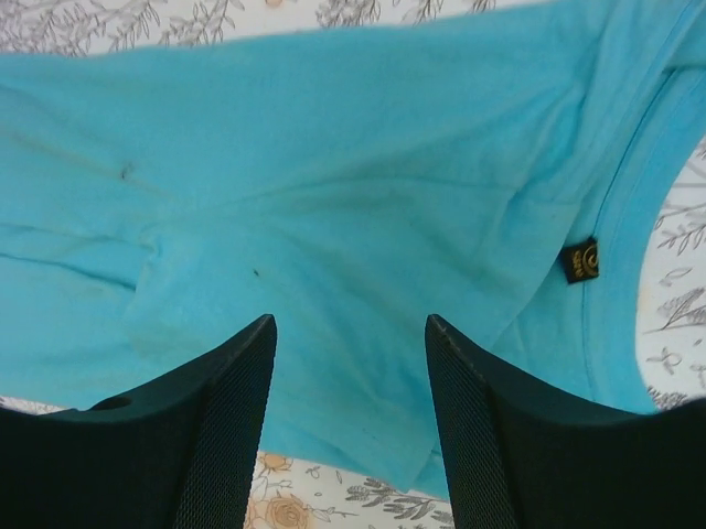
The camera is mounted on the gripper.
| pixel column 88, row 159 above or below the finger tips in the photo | above |
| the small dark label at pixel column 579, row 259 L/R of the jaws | right |
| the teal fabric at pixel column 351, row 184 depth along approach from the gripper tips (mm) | 78 |
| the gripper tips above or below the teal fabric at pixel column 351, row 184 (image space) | below |
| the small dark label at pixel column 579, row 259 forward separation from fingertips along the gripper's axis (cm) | 4.4 |
